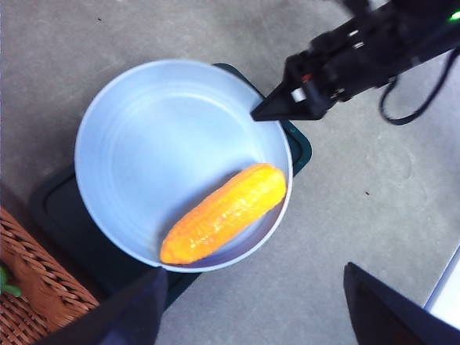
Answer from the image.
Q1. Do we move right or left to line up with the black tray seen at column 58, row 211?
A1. Pretty sure it's left.

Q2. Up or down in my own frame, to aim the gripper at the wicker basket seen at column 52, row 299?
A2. Move down.

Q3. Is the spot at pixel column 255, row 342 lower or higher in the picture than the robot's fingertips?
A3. The spot at pixel column 255, row 342 is lower in the picture.

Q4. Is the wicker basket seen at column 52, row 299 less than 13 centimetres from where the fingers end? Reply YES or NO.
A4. NO.

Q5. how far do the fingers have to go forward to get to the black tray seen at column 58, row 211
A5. Roughly 20.1 centimetres ahead of the tips.

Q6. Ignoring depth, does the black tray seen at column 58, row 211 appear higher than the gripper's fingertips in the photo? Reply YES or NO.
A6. YES.

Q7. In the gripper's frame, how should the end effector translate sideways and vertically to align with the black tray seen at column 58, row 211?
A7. The gripper should go 18.6 centimetres left and 6.6 centimetres down.

